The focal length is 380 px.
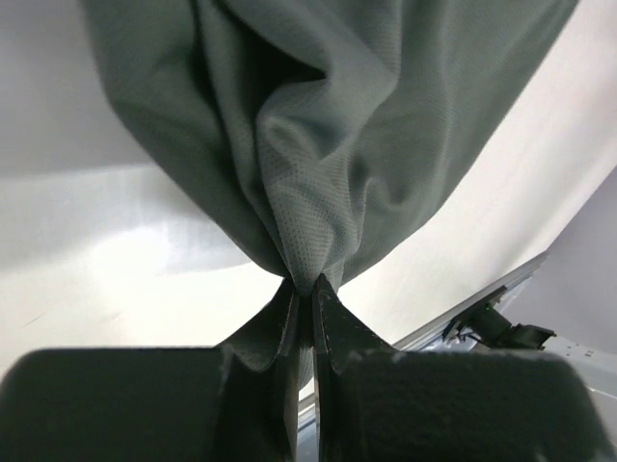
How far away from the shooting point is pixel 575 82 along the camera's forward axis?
31.6cm

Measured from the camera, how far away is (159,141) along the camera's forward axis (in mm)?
124

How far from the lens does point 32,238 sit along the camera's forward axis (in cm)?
13.5

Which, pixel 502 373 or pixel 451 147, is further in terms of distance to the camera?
pixel 451 147

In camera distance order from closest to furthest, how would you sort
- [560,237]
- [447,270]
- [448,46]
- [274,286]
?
1. [448,46]
2. [274,286]
3. [447,270]
4. [560,237]

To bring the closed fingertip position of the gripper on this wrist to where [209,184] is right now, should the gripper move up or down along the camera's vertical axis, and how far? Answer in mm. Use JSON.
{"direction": "up", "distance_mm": 39}

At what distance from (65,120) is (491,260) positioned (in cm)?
57.8

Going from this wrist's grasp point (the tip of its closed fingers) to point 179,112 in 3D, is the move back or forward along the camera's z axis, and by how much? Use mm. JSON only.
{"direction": "back", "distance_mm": 31}

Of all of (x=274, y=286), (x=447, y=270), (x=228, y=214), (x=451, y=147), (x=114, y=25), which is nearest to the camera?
(x=114, y=25)

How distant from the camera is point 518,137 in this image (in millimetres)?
320

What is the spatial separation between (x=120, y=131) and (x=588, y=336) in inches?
43.23

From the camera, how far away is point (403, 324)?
0.500 m

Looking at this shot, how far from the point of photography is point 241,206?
0.434 feet

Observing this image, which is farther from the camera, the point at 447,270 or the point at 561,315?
the point at 561,315

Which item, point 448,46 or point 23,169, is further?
point 448,46

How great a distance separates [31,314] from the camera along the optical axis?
6.13 inches

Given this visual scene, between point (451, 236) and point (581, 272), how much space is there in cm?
69.1

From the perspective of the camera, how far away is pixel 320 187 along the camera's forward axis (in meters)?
0.119

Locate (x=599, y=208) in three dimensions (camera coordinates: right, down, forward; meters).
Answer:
(0.639, -0.086, 0.792)

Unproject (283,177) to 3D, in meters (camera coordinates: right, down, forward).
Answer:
(-0.006, -0.021, 0.113)

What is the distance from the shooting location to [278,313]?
0.325 ft

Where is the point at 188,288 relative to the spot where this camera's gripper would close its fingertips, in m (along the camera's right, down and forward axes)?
(-0.060, 0.005, 0.053)

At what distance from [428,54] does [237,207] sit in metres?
0.100

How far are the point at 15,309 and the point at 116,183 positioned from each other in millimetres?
67

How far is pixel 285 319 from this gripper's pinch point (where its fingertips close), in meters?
0.054

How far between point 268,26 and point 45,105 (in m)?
0.070

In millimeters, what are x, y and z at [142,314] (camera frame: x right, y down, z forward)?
(-83, 34, 194)
